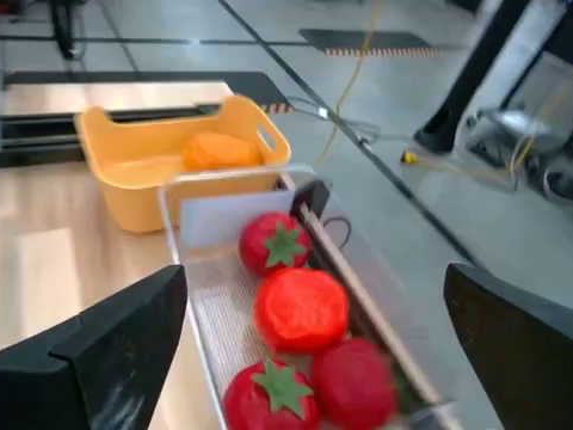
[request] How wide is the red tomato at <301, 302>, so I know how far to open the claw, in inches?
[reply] Around 3.1 in, I'd say.
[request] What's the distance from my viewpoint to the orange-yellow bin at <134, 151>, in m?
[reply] It's about 0.470 m away.
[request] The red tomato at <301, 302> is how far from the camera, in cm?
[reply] Maybe 31.8 cm.
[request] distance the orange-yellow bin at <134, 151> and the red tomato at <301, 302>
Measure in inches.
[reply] Just about 11.4 in.
